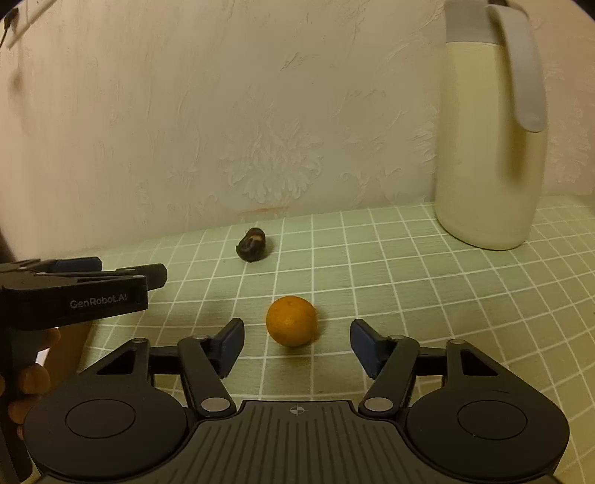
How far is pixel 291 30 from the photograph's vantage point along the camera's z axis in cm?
24.7

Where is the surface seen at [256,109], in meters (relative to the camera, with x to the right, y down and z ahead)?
(-0.052, -0.184, 0.312)

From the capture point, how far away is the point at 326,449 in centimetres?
4.4

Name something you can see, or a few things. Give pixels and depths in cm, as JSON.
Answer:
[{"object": "orange", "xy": [290, 321], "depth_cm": 20.1}, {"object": "green checked cloth", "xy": [427, 297], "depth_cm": 22.9}]

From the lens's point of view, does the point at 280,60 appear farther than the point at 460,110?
Yes

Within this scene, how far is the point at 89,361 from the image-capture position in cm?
22.4

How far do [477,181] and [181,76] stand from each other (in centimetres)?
36.5

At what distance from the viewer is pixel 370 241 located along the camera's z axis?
308 millimetres

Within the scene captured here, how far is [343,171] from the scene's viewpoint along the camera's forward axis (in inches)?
14.15

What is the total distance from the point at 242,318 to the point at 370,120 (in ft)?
0.905

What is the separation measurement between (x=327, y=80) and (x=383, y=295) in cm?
25.3

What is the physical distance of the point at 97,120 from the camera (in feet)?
0.997

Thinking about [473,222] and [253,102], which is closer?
[473,222]

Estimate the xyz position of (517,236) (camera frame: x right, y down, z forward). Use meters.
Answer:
(0.242, -0.023, 0.237)

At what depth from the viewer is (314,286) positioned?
0.267 m

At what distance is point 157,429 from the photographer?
0.045 metres

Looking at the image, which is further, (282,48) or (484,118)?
(282,48)

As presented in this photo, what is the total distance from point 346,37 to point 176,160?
0.914 ft
